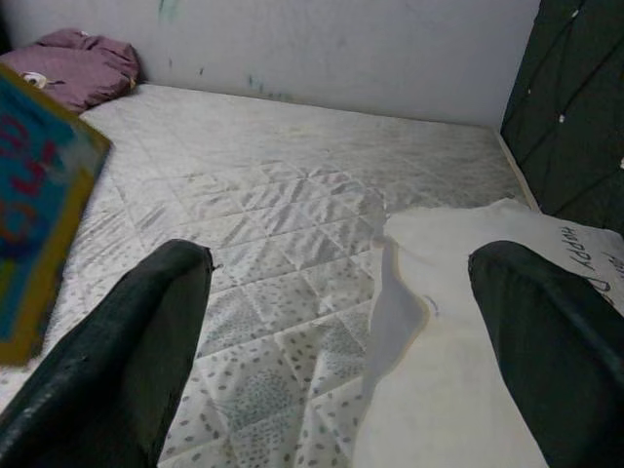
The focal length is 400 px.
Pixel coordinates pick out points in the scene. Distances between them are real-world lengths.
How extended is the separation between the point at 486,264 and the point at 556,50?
3.308 ft

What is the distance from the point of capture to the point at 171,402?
78 mm

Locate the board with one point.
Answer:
(34, 205)

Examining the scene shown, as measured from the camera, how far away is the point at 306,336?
51.0 cm

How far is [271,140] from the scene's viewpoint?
104.9 centimetres

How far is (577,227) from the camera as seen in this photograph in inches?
18.28

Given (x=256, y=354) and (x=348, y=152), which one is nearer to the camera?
(x=256, y=354)

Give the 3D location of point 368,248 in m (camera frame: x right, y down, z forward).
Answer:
(0.094, 0.032, 0.677)

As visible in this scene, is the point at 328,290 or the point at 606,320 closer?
the point at 606,320

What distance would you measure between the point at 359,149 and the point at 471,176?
283 millimetres

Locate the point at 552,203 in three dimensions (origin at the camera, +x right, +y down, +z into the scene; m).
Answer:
(0.459, -0.050, 0.761)

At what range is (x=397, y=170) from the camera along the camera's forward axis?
3.077 feet

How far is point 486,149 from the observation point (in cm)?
107.2

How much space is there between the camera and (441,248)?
1.449 ft

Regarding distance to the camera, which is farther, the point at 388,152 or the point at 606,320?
the point at 388,152

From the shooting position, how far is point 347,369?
1.562 feet

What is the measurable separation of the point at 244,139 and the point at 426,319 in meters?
0.81

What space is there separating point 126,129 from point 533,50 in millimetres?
1087
